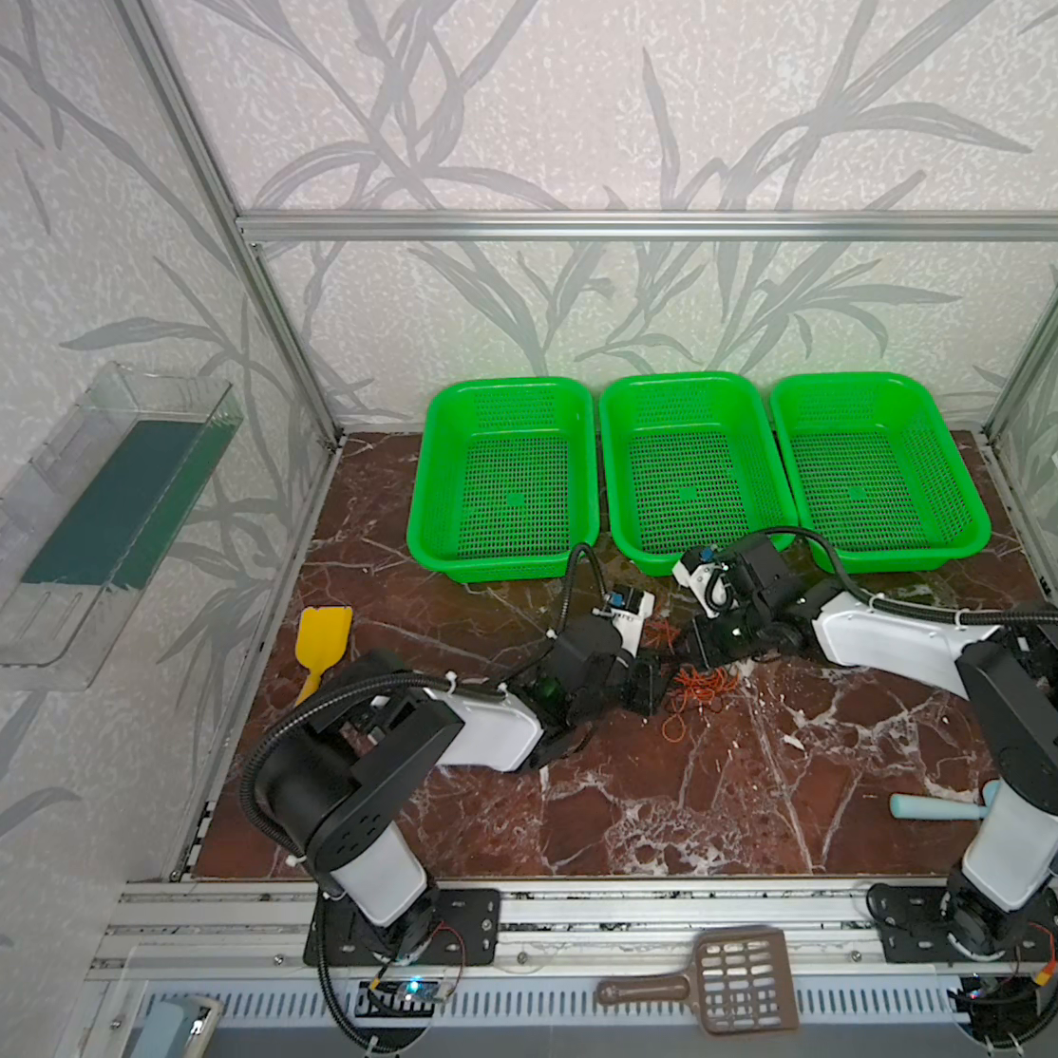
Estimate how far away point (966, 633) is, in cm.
53.6
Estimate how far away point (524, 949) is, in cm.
74.1
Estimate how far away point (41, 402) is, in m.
0.68
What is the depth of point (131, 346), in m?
0.80
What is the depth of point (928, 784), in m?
0.85
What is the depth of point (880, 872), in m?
0.79
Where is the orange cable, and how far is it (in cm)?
(730, 704), 92.0 cm
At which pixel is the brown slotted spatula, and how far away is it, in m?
(740, 982), 0.725 m
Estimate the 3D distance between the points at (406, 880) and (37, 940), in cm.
38.2
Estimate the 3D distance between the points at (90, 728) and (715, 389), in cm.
94.5
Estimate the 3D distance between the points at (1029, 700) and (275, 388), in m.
1.10
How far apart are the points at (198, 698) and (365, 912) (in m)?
0.47
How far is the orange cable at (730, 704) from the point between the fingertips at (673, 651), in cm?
10.3
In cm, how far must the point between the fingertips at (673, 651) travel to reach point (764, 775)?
18.6
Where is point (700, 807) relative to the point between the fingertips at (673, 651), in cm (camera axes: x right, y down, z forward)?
2.7, 16.9, -8.2
